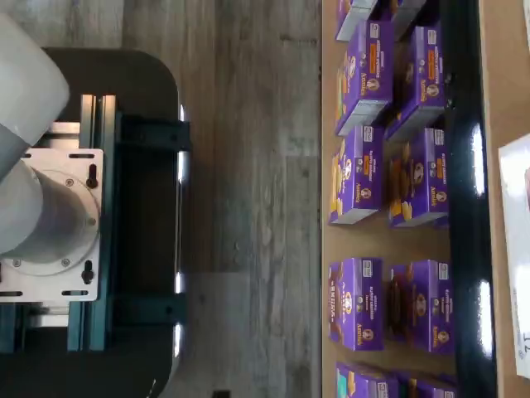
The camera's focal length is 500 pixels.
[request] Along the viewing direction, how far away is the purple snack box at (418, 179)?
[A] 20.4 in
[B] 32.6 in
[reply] B
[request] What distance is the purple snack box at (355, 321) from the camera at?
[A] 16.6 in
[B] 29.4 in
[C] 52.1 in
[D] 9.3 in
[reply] B
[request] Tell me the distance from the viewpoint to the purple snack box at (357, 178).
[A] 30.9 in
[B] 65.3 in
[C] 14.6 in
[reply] A
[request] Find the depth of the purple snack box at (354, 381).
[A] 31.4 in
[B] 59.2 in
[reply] A
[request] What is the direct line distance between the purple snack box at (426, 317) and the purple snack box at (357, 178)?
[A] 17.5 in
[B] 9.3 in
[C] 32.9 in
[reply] B
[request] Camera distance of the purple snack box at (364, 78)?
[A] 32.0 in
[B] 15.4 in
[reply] A
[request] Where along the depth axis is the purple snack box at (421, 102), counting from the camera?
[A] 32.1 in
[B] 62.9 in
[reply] A
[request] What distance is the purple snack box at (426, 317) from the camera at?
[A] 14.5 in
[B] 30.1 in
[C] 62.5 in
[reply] B
